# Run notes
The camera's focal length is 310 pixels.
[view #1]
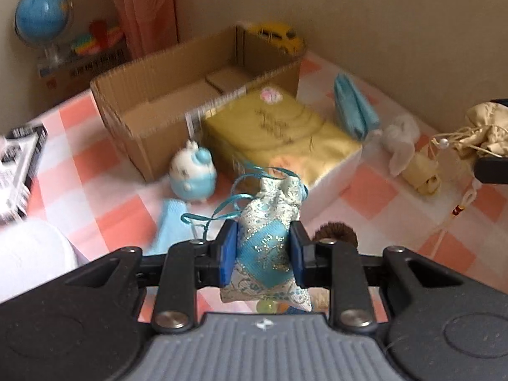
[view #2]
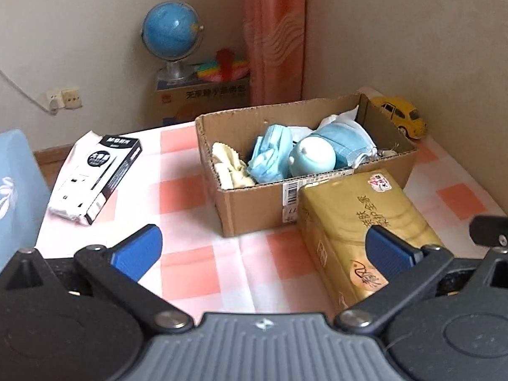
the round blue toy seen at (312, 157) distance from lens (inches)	11.6
